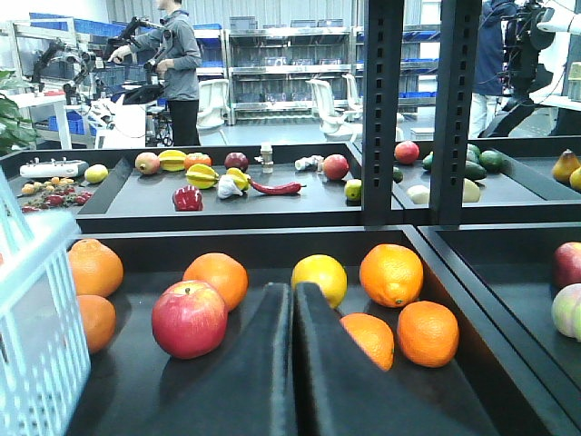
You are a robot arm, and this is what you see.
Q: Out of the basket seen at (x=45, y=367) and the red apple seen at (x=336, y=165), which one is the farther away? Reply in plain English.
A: Of the basket seen at (x=45, y=367) and the red apple seen at (x=336, y=165), the more distant from the viewpoint is the red apple.
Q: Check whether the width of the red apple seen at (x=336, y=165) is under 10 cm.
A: yes
